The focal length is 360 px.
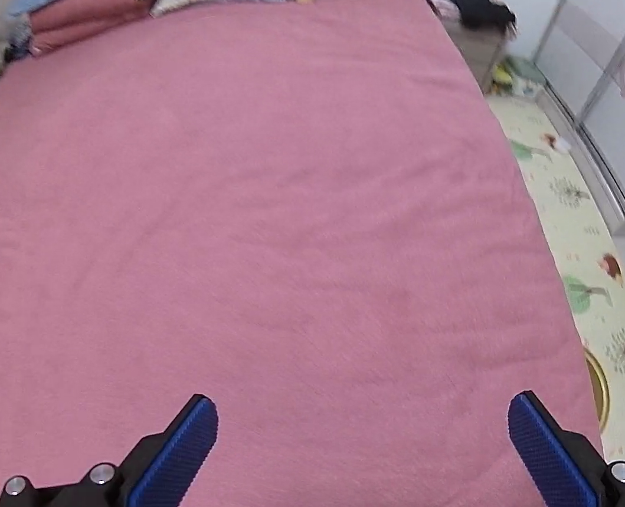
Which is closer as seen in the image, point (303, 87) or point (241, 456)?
point (241, 456)

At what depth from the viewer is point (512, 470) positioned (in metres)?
0.33

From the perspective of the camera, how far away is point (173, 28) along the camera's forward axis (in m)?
1.00

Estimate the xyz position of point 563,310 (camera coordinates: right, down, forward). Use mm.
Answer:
(391, 81, 468)

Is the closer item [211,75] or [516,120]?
[211,75]

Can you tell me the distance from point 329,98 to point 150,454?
0.74 metres

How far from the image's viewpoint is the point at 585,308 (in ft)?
3.32

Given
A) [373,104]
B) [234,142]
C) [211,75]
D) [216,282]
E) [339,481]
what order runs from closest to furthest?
[339,481], [216,282], [234,142], [373,104], [211,75]

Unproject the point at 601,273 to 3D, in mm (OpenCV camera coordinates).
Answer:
(1116, 44, 1089)

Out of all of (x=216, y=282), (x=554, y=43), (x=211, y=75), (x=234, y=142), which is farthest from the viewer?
(x=554, y=43)

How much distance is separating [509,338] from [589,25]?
1.84 meters

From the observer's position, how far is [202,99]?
72.0 cm

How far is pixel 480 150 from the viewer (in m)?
0.64

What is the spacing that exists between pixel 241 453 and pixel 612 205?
1.68 m

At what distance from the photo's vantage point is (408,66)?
813 mm

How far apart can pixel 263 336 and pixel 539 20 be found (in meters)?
2.23

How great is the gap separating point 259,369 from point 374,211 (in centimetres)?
28.6

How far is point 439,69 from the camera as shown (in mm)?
821

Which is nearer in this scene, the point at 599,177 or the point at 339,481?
the point at 339,481

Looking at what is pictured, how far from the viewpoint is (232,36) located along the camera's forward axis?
0.92 m

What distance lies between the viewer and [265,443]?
367 mm

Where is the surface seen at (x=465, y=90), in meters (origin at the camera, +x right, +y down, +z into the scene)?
(0.358, -0.413, 0.774)

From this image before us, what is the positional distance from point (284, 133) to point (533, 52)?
1.98 meters
